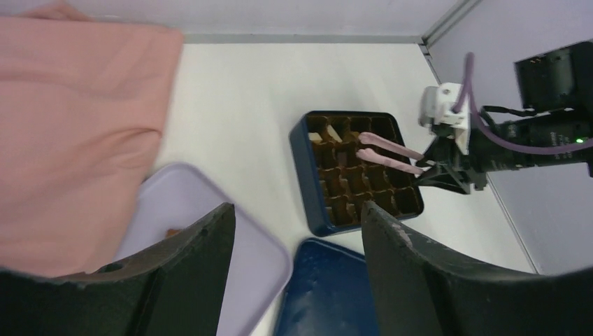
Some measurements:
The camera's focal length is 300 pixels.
Q1. Which way, right or left, is the wrong direction to pan the camera to centre the lilac tray at x=180, y=196?
A1. right

Q2. Is the gripper's right side, from the camera's view, the side facing the pink tweezers at x=367, y=154?
A2. yes

Q3. A card covers exactly one half of the image, right or left. Which half must it be if the part of the salmon-pink cloth at x=87, y=71 is showing?
A3. right

